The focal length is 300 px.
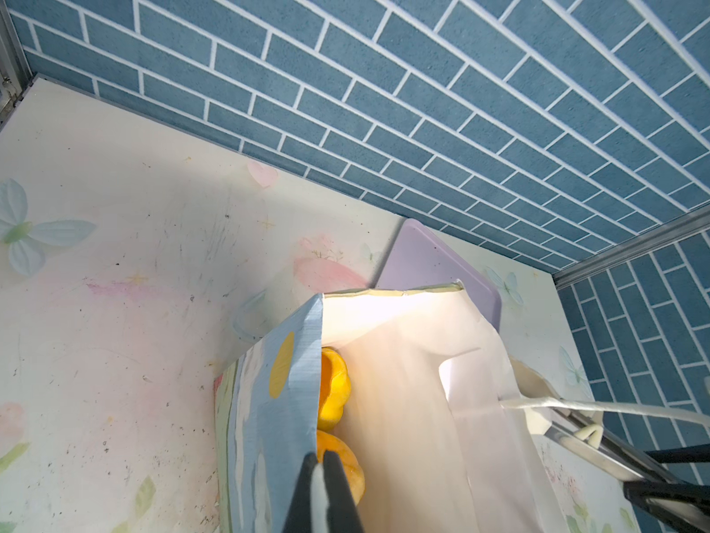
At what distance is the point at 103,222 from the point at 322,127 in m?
0.34

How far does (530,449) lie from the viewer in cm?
17.7

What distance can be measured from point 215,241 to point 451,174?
1.427ft

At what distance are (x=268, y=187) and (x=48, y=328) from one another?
0.34 meters

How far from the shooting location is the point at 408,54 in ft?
1.39

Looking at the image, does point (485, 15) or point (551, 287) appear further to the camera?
point (551, 287)

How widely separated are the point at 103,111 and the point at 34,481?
447 mm

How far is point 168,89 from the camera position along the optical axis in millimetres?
423

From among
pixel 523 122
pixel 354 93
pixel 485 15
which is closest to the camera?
pixel 485 15

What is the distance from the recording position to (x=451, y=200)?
0.65 m

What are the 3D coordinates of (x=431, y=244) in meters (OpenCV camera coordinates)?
(0.152, -0.037, 0.645)

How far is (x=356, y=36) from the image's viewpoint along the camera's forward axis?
400mm

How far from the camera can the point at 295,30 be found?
387 millimetres

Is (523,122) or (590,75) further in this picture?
(523,122)

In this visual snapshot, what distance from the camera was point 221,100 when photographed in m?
0.44

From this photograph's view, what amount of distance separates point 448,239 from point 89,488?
687 mm

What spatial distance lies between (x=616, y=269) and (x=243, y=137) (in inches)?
36.66

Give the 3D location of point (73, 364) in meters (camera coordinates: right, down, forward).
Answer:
(-0.291, 0.093, 0.271)

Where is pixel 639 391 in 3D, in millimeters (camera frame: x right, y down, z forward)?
(633, 266, 737)

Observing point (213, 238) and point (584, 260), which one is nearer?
point (213, 238)

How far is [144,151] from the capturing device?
42.3cm

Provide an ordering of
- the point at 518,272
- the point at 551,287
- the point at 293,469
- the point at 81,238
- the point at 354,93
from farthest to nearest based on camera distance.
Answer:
1. the point at 551,287
2. the point at 518,272
3. the point at 354,93
4. the point at 81,238
5. the point at 293,469

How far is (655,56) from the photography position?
1.511 ft
